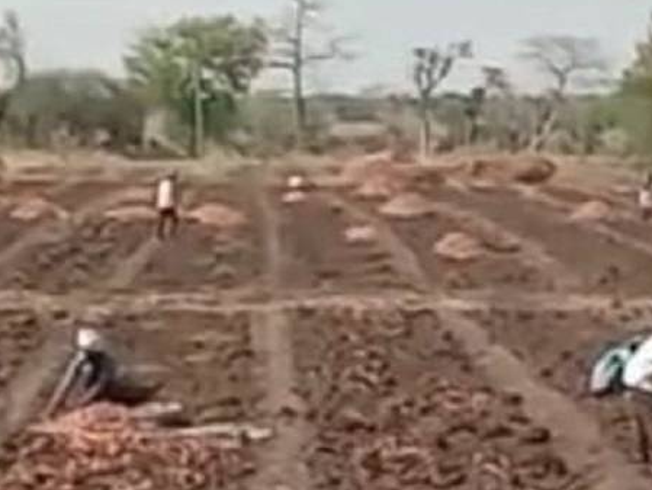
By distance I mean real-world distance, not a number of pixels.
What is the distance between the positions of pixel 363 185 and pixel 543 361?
45.2m

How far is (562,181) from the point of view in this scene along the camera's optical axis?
3072 inches

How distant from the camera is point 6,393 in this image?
21.9m

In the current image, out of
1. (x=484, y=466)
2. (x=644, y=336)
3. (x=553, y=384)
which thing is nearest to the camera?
(x=484, y=466)

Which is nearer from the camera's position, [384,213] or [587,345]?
[587,345]

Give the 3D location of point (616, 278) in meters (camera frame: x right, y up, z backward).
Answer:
(3.81, -0.44, -36.98)

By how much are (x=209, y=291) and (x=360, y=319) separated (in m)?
4.23

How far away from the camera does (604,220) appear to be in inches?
2123

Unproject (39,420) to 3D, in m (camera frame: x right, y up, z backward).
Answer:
(-2.02, -1.24, -19.89)

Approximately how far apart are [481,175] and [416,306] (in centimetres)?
4638

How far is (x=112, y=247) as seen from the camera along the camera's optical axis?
4251 cm

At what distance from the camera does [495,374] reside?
2412 cm

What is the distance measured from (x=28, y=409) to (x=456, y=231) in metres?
27.6

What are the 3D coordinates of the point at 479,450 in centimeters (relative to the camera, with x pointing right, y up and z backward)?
(103, -137, -1885)

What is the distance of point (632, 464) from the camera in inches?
715

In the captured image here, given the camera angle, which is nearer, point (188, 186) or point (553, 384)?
point (553, 384)

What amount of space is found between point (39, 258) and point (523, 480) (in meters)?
23.2

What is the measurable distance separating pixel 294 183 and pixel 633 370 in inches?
2130

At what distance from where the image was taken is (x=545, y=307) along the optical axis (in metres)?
32.2

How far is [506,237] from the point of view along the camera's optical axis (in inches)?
1848

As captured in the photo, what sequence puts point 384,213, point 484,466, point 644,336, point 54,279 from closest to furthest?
point 484,466, point 644,336, point 54,279, point 384,213

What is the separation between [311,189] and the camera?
226 feet
